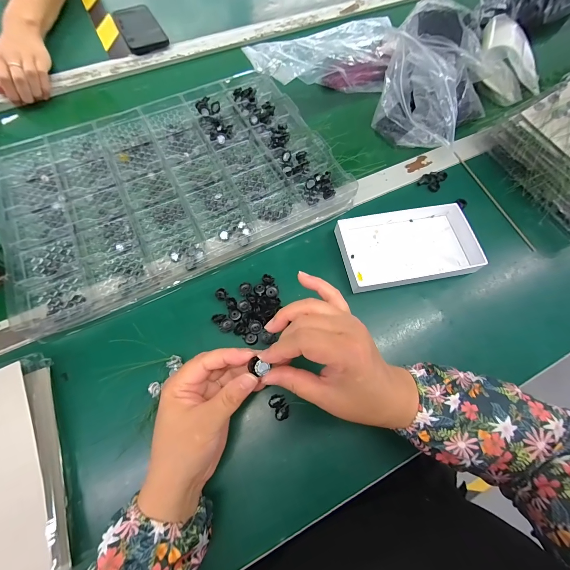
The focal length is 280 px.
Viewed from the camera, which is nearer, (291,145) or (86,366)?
(86,366)

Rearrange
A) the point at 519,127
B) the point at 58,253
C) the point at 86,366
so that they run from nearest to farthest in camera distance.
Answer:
the point at 86,366, the point at 58,253, the point at 519,127

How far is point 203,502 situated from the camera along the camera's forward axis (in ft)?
0.791

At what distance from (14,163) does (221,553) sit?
575 mm

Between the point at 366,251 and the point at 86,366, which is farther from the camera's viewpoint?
the point at 366,251

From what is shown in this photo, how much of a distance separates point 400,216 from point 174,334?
35.0 centimetres

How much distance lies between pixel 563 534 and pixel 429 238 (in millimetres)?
316

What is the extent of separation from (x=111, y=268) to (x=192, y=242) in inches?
4.02

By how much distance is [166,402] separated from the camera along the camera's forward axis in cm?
22.2

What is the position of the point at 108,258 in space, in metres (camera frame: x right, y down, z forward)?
(-0.224, -0.034, 0.351)

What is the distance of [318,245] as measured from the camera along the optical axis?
15.23 inches

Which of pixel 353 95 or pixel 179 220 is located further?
pixel 353 95

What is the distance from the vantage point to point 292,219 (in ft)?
1.283

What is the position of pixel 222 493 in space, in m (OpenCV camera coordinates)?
(-0.065, 0.217, 0.289)

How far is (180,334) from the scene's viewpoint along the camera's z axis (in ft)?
1.107

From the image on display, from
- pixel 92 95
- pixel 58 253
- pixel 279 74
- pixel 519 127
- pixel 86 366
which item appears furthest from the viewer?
pixel 92 95

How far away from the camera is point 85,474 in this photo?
288mm

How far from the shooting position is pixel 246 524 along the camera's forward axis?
274 mm

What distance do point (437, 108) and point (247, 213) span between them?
13.27 inches

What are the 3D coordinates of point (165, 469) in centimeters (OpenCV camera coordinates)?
(-8.9, 13.7, 20.5)

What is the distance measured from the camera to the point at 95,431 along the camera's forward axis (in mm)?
292

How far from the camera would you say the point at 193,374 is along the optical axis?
0.739 feet

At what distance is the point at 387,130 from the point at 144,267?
17.74 inches
